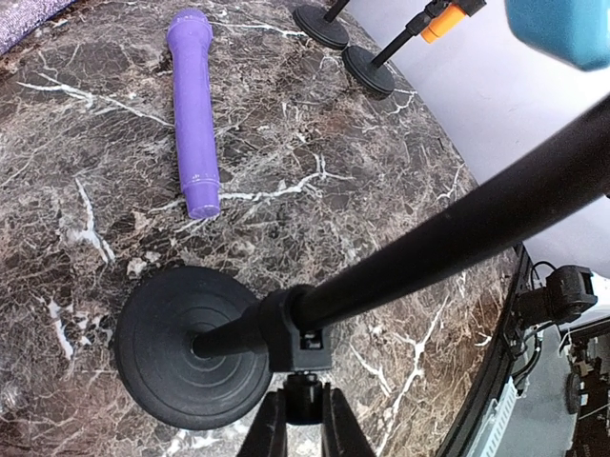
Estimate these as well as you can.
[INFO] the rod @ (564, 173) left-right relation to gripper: Right
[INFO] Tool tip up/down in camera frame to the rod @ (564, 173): Up
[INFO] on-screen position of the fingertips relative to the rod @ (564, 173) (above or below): Below
